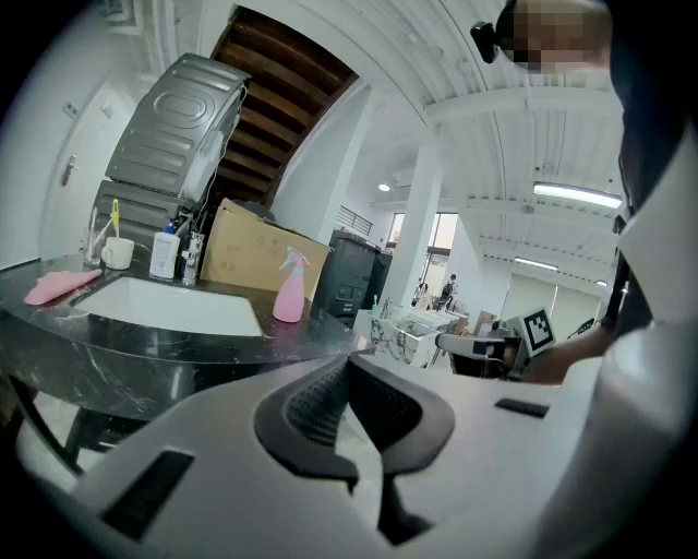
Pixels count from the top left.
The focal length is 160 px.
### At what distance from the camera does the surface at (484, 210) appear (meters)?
2.457 m

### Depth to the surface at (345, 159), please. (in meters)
1.016 m

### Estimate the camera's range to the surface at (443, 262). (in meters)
5.117 m

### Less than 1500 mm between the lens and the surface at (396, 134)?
no

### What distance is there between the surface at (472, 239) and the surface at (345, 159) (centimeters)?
440.3 cm

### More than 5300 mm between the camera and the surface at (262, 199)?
no

